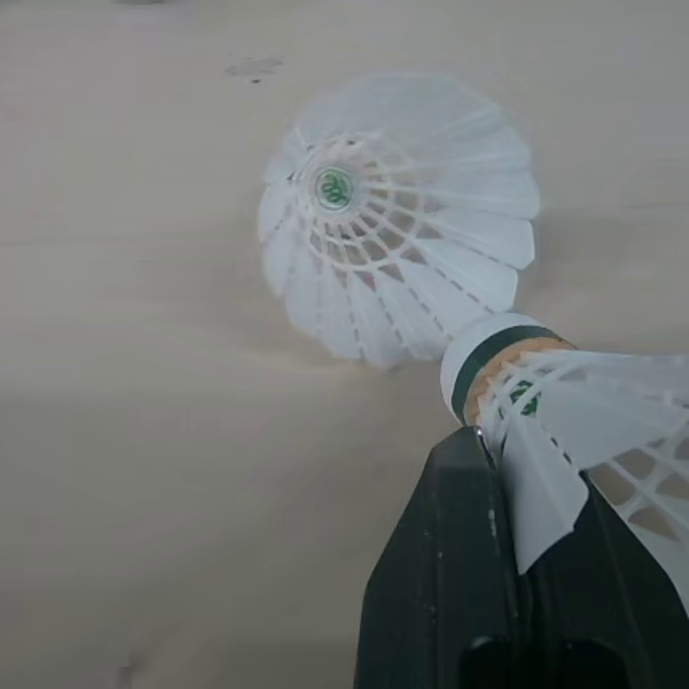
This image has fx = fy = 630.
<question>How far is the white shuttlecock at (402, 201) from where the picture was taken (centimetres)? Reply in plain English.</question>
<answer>Measured from the camera, the white shuttlecock at (402, 201) is 14.6 centimetres away.</answer>
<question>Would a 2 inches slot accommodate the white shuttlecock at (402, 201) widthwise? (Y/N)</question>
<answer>N</answer>
